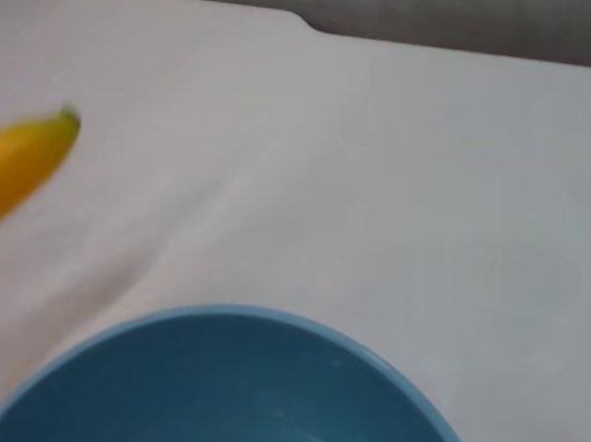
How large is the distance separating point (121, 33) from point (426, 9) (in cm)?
25.0

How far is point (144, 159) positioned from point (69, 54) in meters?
0.18

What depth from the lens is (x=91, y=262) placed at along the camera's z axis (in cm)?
39.9

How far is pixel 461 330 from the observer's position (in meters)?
0.32

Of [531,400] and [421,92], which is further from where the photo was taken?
[421,92]

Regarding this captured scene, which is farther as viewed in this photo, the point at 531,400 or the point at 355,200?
the point at 355,200

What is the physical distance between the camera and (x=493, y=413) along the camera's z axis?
0.943ft

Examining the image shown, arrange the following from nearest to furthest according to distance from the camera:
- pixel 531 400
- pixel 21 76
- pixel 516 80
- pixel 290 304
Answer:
pixel 531 400
pixel 290 304
pixel 516 80
pixel 21 76

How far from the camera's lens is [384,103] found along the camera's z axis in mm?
447

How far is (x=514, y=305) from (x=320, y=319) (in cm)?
9.0

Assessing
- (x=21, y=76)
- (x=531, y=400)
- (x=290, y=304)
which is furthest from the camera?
(x=21, y=76)

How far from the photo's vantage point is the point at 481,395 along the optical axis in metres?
0.29

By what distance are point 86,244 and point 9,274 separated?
0.04 meters

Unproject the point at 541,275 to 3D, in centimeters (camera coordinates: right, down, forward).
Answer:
(11.5, 2.5, 32.9)

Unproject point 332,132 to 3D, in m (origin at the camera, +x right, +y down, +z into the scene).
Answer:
(0.023, -0.055, 0.437)

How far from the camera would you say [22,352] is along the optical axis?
36.3 cm

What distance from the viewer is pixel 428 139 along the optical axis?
0.41 m

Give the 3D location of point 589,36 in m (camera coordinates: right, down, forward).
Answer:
(0.185, -0.116, 0.448)

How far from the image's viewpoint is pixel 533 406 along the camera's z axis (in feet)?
0.94

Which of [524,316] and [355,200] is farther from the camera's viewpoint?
[355,200]

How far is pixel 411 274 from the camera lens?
1.133 ft

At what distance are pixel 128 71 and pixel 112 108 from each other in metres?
0.05

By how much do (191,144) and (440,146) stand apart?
0.523 feet
